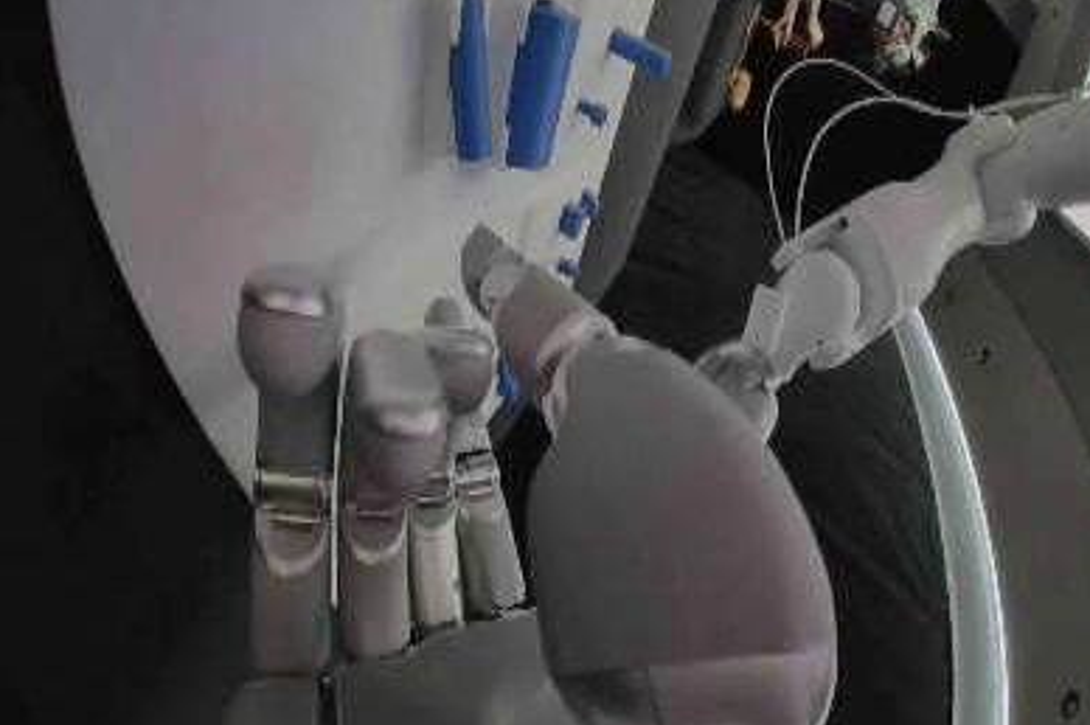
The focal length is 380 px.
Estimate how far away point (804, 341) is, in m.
0.290
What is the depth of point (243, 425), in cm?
12.1
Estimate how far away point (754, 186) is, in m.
2.543
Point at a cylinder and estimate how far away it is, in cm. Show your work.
Location: (540, 80)
Endpoints: (520, 168), (555, 6)
Size in the image = √((555 - 520)² + (168 - 6)²) = 166 px
Physical size ≈ 6.2 cm
Depth = focal length · physical size / size in the image = 380 · 6.2 / 166 = 14.2 cm
